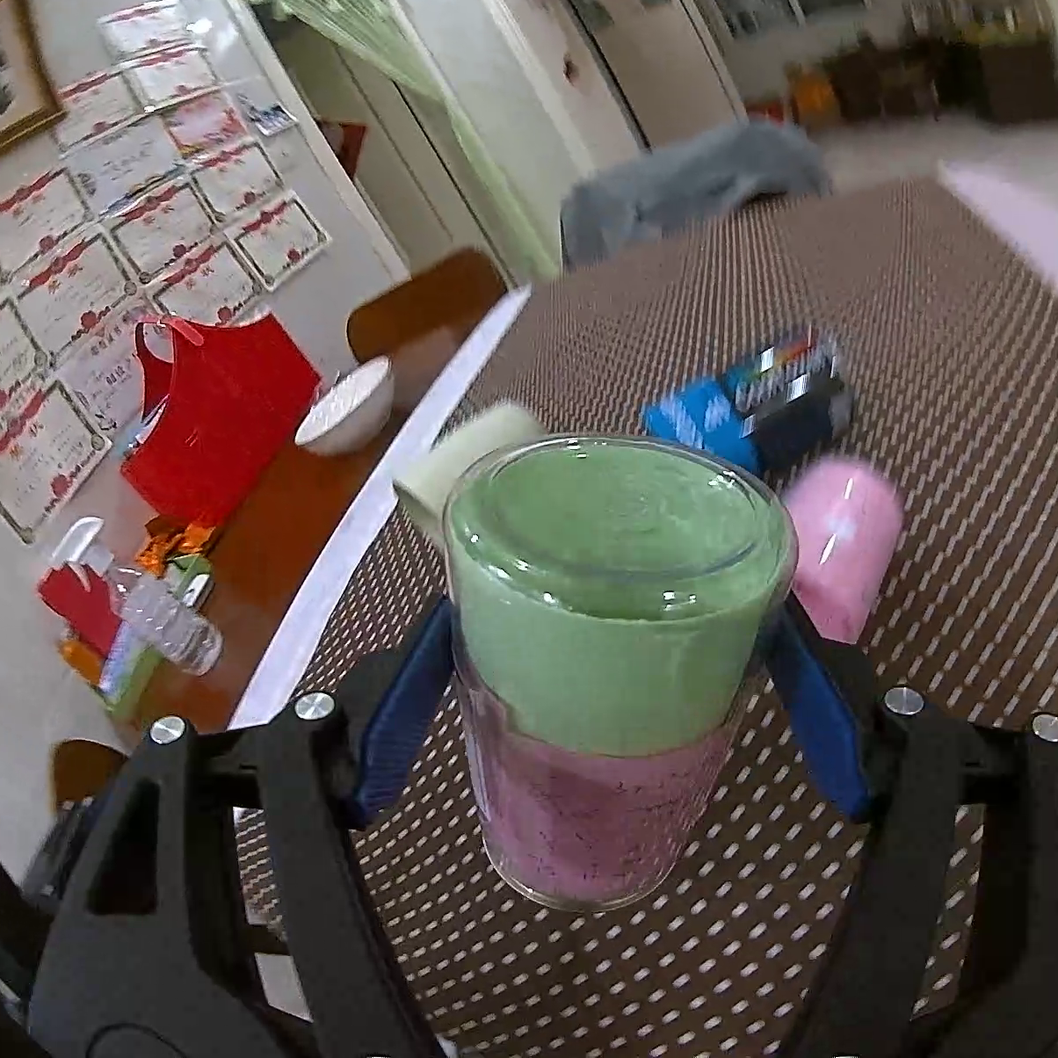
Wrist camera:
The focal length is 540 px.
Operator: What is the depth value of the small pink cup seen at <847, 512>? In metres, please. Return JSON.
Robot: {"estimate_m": 0.202}
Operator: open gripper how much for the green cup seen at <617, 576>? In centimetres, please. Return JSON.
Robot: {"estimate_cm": 5.6}
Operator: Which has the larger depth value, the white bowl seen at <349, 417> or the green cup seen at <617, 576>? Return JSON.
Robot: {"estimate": "white bowl"}
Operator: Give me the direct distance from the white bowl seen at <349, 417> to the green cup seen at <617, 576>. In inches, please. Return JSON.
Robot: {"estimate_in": 24.4}
